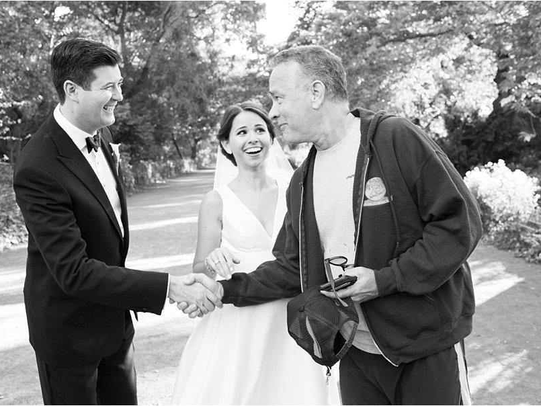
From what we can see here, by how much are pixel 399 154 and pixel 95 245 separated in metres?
1.59

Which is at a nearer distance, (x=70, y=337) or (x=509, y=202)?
(x=70, y=337)

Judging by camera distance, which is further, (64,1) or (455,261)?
(64,1)

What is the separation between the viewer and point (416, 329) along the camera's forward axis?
2.40 meters

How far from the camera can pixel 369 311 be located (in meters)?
2.50

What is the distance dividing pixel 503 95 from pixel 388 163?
17664 mm

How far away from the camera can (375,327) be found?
248cm

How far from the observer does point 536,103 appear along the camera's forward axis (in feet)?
58.3

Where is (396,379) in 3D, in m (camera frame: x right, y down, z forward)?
(0.54, 0.75, 2.49)

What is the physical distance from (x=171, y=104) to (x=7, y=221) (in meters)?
17.5

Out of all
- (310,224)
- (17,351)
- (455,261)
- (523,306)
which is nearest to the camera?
(455,261)

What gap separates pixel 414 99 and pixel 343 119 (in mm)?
16600

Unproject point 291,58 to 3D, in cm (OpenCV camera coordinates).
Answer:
(10, -68, 275)

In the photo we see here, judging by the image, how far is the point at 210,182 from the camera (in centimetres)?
3328

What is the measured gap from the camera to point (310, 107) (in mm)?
2701

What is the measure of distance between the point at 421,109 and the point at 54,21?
48.4 ft

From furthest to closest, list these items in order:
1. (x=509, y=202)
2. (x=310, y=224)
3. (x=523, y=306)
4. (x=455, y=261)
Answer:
1. (x=509, y=202)
2. (x=523, y=306)
3. (x=310, y=224)
4. (x=455, y=261)

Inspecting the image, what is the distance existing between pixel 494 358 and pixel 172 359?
10.2 feet

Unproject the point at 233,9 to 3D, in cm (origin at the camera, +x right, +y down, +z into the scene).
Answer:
(-170, -887, 2657)

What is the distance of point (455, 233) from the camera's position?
90.2 inches

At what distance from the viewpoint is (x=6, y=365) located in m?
5.63

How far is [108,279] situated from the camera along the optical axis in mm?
2844

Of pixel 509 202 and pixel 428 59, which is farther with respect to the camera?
pixel 428 59
